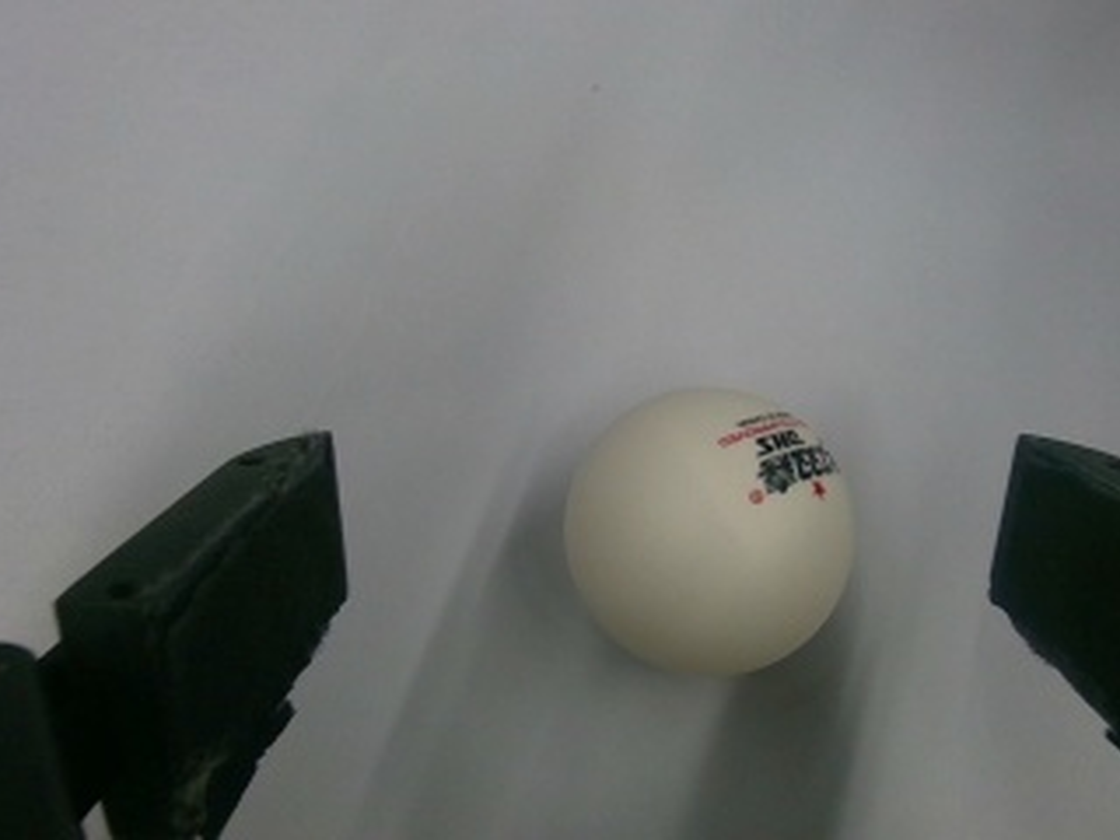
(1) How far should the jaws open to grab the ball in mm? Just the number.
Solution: 37
